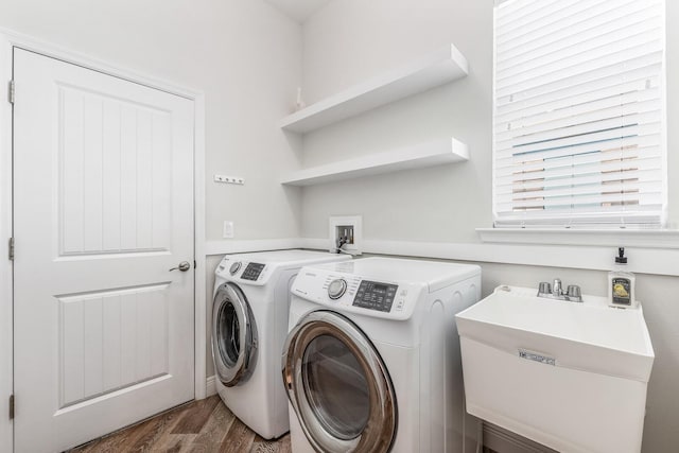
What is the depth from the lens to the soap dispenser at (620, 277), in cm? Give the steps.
Opposite edges: (621, 246), (621, 307)
Physical size parallel to the image plane ≈ 23.3 cm
Size in pixels = 307 − 246 = 61 px
Focal length ≈ 320 px
Depth = focal length × physical size ÷ size in pixels = 320 × 23.3 ÷ 61 = 122.2 cm
